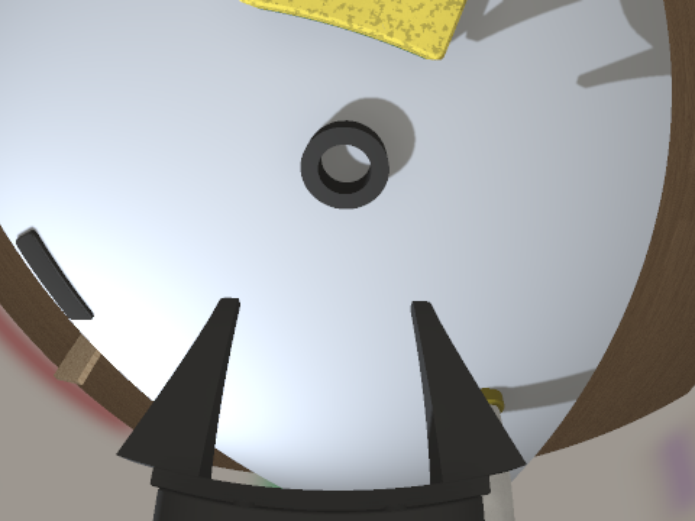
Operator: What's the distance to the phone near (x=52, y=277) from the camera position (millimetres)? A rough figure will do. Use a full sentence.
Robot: The phone near (x=52, y=277) appears at a camera distance of 278 millimetres.
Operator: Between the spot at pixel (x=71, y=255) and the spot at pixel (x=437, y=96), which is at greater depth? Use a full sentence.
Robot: When the spot at pixel (x=71, y=255) and the spot at pixel (x=437, y=96) are compared by camera distance, the farther is the spot at pixel (x=71, y=255).
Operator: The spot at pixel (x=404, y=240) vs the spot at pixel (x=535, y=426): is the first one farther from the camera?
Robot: No.
